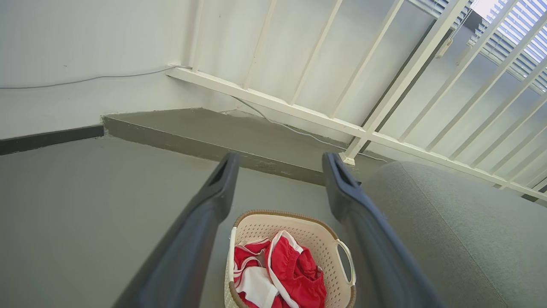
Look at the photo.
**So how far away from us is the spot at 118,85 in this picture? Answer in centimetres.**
Roughly 64.8 centimetres

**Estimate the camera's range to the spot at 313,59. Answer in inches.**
Roughly 29.8 inches

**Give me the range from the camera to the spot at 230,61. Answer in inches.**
Roughly 35.5 inches

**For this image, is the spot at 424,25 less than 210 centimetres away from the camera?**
Yes

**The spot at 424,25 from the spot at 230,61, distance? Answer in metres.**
Roughly 0.888 metres

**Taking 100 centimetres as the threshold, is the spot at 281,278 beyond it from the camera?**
No

